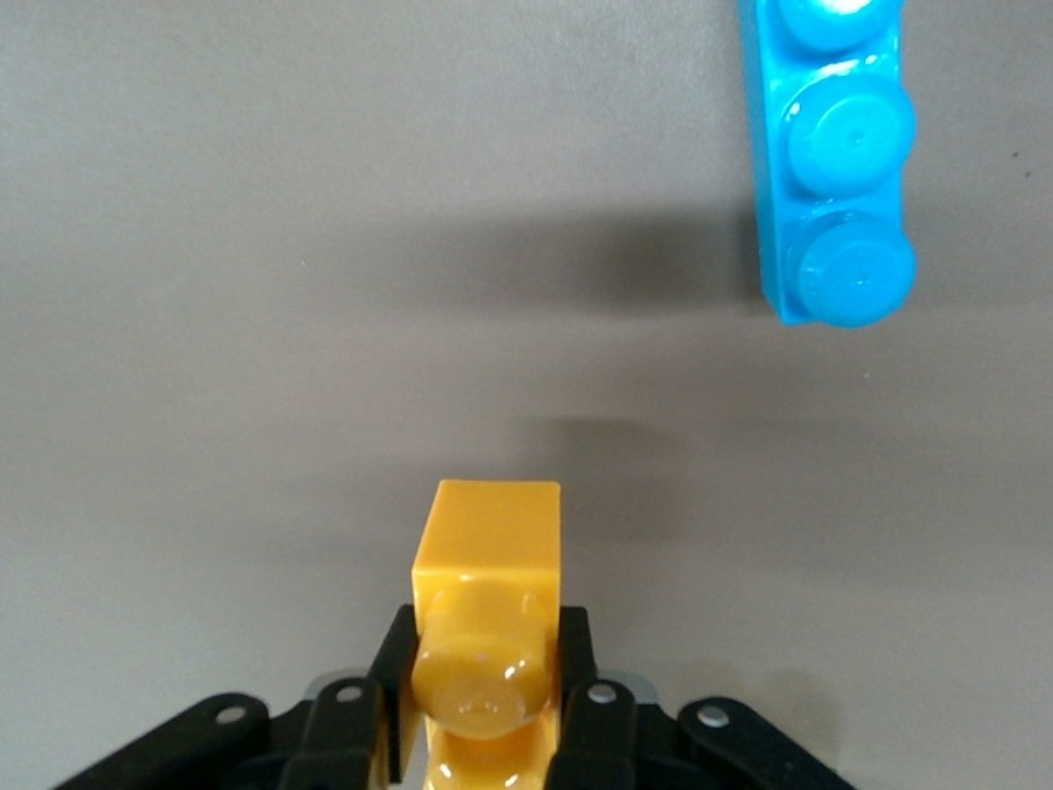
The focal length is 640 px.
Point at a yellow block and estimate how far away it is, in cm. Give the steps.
Position in the image: (487, 555)
Endpoints: (420, 634), (557, 636)
Size in the image = sqrt((557 - 420)^2 + (636 - 634)^2) = 137 px
Physical size: about 2.9 cm
Depth = focal length * physical size / size in the image = 640 * 2.9 / 137 = 13.5 cm
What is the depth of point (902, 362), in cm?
21.1
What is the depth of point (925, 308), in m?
0.203
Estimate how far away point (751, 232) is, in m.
0.203
